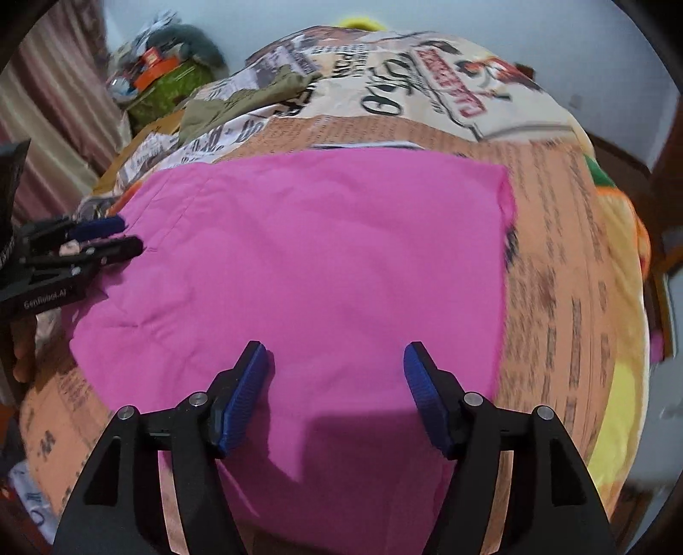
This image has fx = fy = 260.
How far into the scene is pixel column 287, row 279, counting from the camera? Answer in mm.
Answer:
Approximately 145 mm.
Which of the two, pixel column 510, row 112 or pixel column 249, row 372, is further from the camera?
Answer:
My answer is pixel column 510, row 112.
I'm wondering how far pixel column 395, row 67 is from pixel column 249, row 372. Answer in mm.
Answer:
Around 524 mm.
